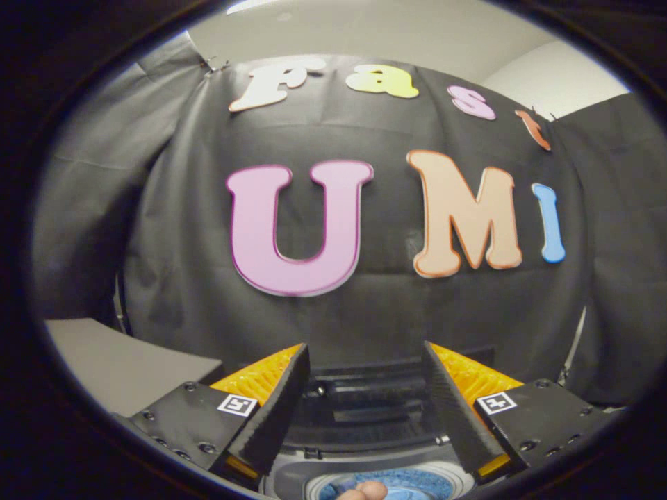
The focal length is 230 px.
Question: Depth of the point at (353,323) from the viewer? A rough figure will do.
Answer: Roughly 42 cm.

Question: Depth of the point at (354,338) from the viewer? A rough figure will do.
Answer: Roughly 41 cm.

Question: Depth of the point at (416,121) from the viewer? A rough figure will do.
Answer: Roughly 46 cm.

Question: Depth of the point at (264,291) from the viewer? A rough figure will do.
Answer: Roughly 43 cm.

